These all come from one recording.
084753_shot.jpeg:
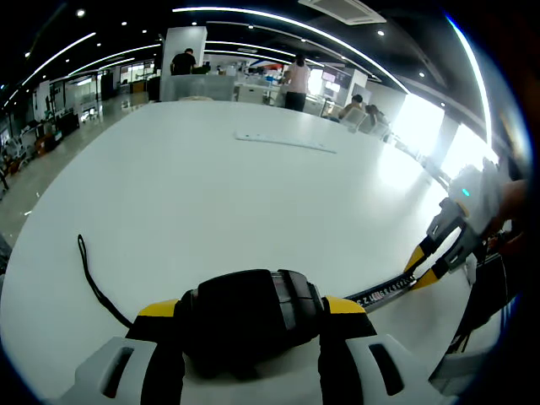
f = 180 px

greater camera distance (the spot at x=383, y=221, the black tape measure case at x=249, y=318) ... the spot at x=383, y=221
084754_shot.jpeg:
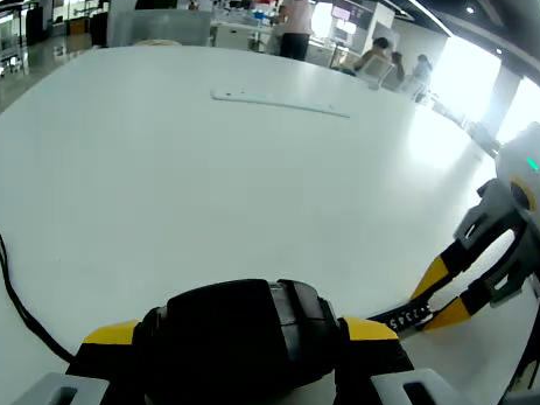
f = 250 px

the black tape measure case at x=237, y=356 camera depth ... 69 mm
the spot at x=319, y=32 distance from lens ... 2951 mm
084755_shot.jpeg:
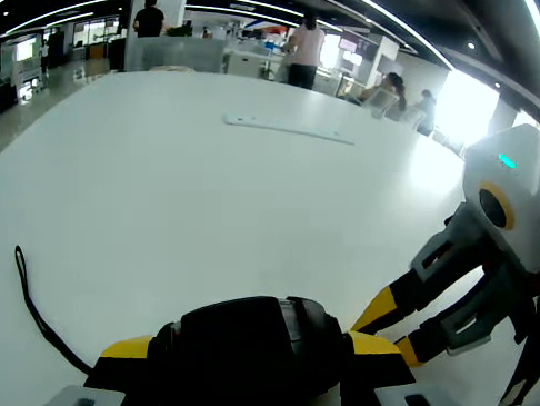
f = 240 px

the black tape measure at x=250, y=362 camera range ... 69 mm
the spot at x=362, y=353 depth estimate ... 79 mm
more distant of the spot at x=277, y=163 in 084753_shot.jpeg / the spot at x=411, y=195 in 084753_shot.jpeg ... the spot at x=411, y=195 in 084753_shot.jpeg
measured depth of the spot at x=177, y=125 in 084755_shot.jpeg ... 365 mm
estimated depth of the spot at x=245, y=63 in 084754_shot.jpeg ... 671 mm
